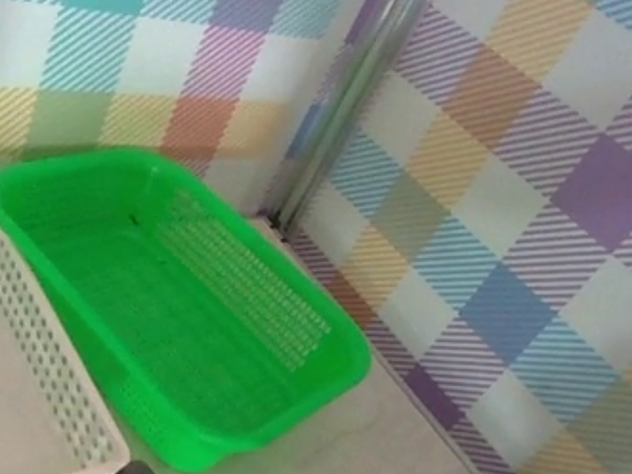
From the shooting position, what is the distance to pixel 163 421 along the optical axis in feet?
1.983

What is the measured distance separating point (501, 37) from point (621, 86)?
0.147 m

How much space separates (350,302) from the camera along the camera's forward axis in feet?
3.485

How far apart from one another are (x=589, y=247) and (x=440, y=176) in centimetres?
19.7

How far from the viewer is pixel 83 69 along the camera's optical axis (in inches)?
29.35

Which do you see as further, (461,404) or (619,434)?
(461,404)

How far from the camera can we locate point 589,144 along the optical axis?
2.728ft

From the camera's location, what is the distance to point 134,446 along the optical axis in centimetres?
64.4

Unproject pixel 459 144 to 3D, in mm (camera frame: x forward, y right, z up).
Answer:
(935, 165, 108)

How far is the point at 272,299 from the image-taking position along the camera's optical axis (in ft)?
2.669

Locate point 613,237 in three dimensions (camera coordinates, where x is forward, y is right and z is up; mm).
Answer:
(818, 298, -3)

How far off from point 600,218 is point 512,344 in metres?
0.172

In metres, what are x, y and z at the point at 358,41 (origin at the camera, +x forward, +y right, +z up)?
(0.977, 0.048, 0.243)

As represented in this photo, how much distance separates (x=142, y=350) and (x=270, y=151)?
38.3 cm

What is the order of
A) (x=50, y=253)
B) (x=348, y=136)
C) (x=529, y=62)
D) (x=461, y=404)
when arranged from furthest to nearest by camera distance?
(x=348, y=136)
(x=461, y=404)
(x=529, y=62)
(x=50, y=253)

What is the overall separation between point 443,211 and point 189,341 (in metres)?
0.361

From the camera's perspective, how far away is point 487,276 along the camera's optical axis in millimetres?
916

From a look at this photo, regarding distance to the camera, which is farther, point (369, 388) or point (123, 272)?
point (369, 388)

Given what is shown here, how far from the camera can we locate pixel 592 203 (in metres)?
0.831

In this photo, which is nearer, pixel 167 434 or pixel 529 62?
pixel 167 434

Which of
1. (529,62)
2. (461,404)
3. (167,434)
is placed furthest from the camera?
(461,404)

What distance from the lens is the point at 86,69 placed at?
0.749 m

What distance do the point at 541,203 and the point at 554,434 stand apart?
0.839 feet
